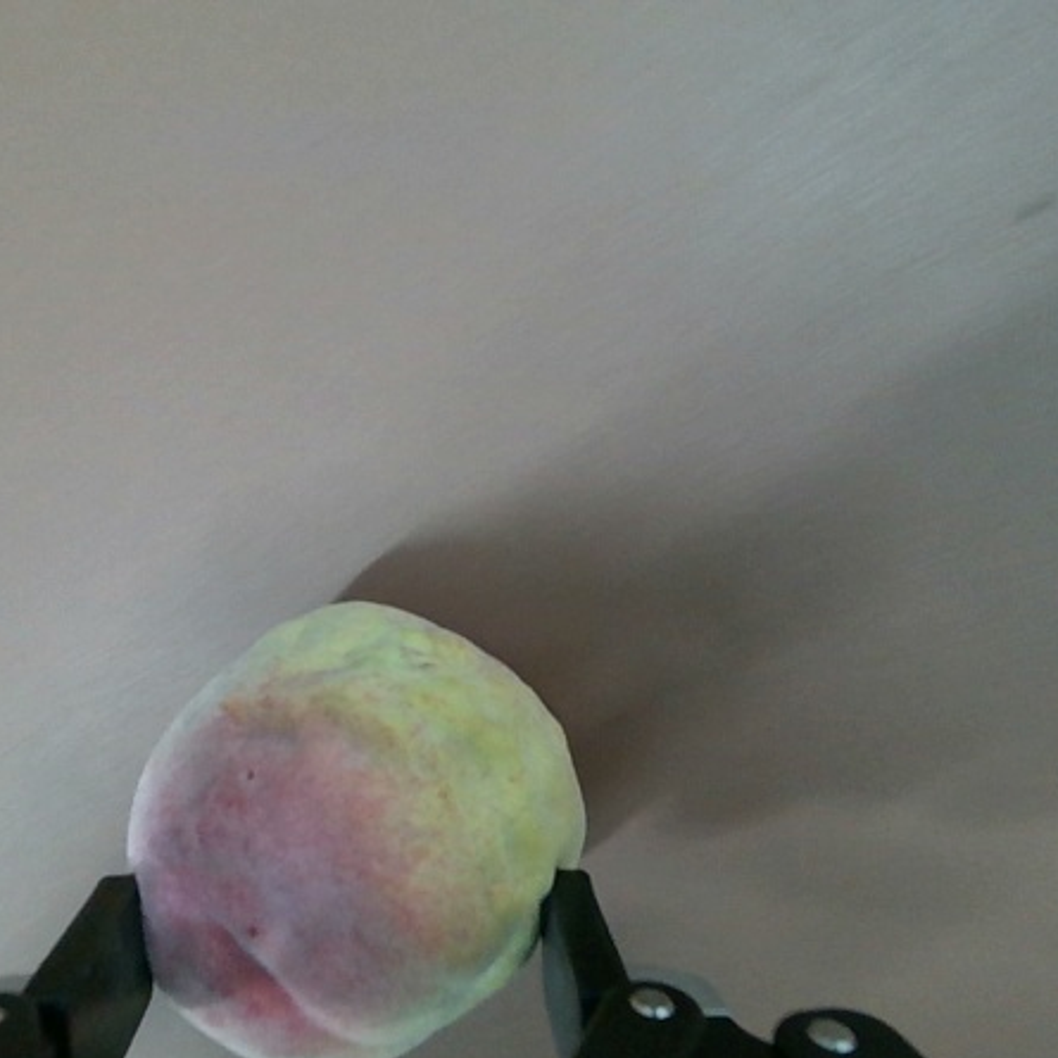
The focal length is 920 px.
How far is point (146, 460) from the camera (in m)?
0.191
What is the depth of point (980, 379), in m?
0.147
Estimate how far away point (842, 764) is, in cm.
16.6
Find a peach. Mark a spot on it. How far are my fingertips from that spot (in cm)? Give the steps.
Where the fingertips would meet: pixel (344, 909), depth ≈ 16.4 cm
Peach: pixel (360, 807), depth ≈ 12.7 cm
Ahead = object depth - fingertip depth = 12.7 - 16.4 = -3.7 cm
Right of the fingertips ≈ 0.5 cm
Down from the fingertips ≈ -2.8 cm
Total distance = √(ahead² + right² + down²) = √((-3.7)² + 0.5² + (-2.8)²) = 4.7 cm
